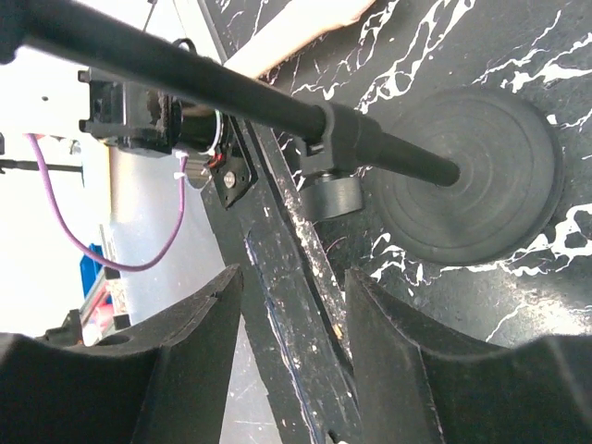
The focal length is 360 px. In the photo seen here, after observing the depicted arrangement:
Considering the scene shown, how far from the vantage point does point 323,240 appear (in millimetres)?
336

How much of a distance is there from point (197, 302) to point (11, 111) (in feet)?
1.113

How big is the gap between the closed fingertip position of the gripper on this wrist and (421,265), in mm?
149

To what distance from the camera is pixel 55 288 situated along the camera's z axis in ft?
6.829

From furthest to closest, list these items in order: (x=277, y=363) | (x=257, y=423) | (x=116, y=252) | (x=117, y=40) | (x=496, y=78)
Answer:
(x=116, y=252) > (x=257, y=423) > (x=277, y=363) > (x=496, y=78) > (x=117, y=40)

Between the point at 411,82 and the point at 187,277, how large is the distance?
0.406 m

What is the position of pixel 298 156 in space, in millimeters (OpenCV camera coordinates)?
(2, -67, 355)

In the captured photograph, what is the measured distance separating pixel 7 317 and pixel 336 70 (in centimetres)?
233.4

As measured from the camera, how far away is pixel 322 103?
13.2 centimetres

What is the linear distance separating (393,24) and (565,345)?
0.298 meters

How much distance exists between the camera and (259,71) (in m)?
0.373

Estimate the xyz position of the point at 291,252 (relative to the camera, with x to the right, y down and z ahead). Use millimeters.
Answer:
(-5, 27, 373)

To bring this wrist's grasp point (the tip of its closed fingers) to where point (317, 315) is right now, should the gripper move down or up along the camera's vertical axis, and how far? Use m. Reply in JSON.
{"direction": "down", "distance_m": 0.067}

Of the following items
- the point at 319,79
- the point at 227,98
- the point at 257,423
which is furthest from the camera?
the point at 257,423

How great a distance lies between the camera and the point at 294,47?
0.328 m

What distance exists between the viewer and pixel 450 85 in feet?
0.806

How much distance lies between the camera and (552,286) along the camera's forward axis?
20.6 centimetres

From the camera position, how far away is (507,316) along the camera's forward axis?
0.224 metres

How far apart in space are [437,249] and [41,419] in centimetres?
23.3

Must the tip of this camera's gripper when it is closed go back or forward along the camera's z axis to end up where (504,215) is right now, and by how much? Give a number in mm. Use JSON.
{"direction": "forward", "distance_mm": 58}

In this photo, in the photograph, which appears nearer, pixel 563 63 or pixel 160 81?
pixel 160 81

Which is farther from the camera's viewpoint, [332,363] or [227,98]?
[332,363]

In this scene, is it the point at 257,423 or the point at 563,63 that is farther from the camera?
the point at 257,423

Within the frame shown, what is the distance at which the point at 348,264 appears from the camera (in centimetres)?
31.4

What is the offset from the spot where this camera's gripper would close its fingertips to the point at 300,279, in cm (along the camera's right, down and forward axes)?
(0.5, 3.4, 21.5)

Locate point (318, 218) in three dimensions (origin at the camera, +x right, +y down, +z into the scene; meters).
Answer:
(0.008, -0.003, 0.136)

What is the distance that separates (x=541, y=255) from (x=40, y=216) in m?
2.508
